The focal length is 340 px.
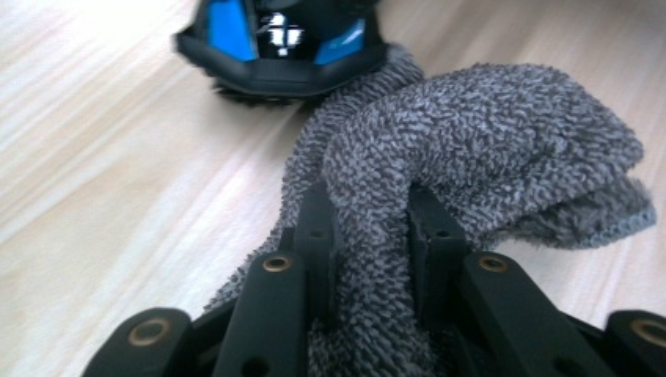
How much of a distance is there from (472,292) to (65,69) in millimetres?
169

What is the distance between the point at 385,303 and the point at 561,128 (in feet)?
0.209

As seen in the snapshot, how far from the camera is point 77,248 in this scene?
0.389 ft

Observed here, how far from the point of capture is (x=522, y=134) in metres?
0.086

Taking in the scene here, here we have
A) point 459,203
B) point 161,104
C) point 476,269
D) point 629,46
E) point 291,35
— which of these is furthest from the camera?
point 629,46

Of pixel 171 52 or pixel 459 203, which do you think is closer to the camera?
pixel 459 203

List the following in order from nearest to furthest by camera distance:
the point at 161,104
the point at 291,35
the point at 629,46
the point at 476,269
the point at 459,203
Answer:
the point at 476,269 → the point at 459,203 → the point at 291,35 → the point at 161,104 → the point at 629,46

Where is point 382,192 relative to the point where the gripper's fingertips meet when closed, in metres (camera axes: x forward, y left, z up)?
(-0.030, -0.002, 0.007)

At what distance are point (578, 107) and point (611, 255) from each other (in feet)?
0.259

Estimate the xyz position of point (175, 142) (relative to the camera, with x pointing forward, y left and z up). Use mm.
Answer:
(133, 62, 18)

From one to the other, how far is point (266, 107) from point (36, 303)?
0.343ft

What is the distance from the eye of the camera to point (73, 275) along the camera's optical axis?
0.116 m

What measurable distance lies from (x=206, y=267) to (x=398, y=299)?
0.245 feet

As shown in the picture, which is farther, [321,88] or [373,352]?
[321,88]

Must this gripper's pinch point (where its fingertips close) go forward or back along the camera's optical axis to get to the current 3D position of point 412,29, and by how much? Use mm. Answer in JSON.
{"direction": "forward", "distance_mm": 44}

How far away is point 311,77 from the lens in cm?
10.9

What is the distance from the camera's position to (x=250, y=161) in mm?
133

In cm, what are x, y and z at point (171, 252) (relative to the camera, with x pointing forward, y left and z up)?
(12.1, 5.7, -2.3)

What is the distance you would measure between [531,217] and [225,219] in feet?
0.328

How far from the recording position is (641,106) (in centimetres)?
15.5

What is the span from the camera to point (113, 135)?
13.1 cm

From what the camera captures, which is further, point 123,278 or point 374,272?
point 123,278

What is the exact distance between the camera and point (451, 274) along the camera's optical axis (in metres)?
0.071

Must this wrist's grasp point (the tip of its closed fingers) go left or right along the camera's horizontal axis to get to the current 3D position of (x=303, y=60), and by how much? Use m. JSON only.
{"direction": "left", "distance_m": 0.019}

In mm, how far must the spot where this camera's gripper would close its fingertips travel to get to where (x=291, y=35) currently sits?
64

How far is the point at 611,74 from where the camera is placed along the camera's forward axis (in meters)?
0.159

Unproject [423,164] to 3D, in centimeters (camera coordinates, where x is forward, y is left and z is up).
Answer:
(8.8, -2.3, 0.6)
